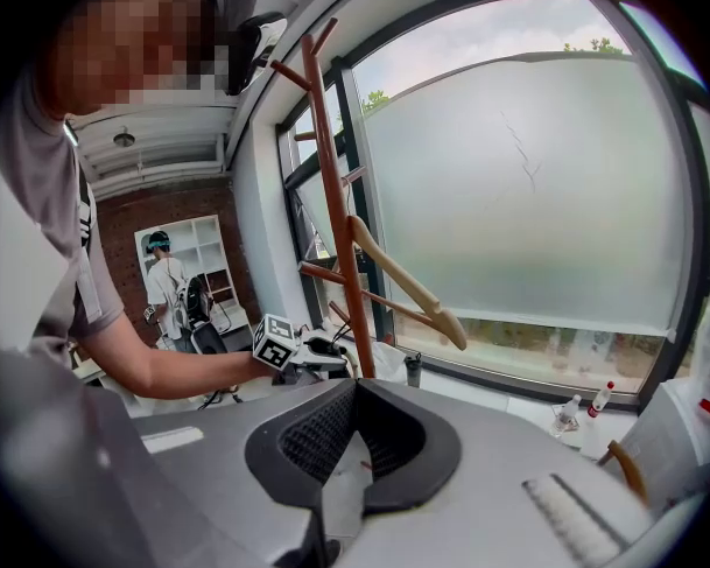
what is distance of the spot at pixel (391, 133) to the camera Seen from the camera, the spot at pixel (391, 133) lies at a depth of 0.819m.
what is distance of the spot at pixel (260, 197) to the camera Seen from the camera, the spot at pixel (260, 197) lies at a depth of 1.413m.
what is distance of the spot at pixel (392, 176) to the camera Seen from the camera, the spot at pixel (392, 176) lies at a depth of 0.914m.
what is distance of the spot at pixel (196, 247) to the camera Seen from the camera, the spot at pixel (196, 247) lies at a depth of 1.657m.
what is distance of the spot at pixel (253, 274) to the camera Seen from the camera, the spot at pixel (253, 274) lies at a depth of 2.180m.
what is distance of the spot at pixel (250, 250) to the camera Seen from the camera, the spot at pixel (250, 250) lies at a depth of 2.015m.
